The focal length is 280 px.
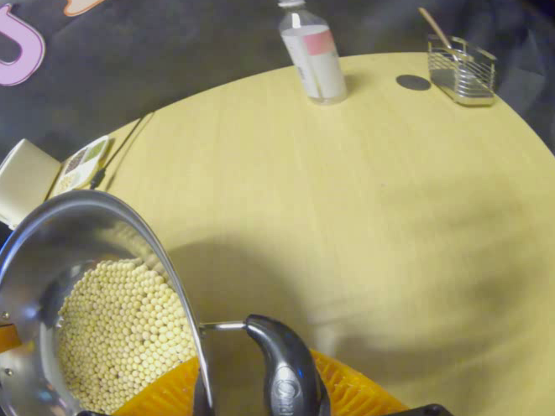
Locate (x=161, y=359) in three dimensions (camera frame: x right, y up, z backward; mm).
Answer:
(-82, -121, -151)

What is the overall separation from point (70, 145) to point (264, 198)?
0.605 metres

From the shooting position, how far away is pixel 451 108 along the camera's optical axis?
0.986 ft

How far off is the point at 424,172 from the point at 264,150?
0.646 ft

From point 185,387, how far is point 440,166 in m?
0.312

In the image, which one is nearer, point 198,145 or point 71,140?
point 198,145

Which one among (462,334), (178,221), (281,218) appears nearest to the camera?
(462,334)

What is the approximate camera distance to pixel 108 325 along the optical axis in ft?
0.570

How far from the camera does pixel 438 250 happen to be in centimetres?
21.0

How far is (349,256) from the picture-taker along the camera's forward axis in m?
0.232

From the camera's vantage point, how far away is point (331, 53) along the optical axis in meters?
0.292

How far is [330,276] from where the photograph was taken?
227mm

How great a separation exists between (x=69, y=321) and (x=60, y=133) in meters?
0.585

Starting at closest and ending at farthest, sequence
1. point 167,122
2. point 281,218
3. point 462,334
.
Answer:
point 462,334 < point 281,218 < point 167,122

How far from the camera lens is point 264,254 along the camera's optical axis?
0.258 m

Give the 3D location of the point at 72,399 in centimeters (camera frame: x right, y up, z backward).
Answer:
(-19.2, -19.7, -13.2)

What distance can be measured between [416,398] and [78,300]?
1.035ft

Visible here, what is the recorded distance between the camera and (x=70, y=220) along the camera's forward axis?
0.166 metres

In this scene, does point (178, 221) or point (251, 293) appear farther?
point (178, 221)

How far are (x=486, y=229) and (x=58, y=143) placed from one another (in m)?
0.859

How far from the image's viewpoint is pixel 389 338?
0.180 m

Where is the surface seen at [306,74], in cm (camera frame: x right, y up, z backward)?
(4.2, 20.7, -32.4)

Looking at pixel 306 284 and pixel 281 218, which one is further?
pixel 281 218
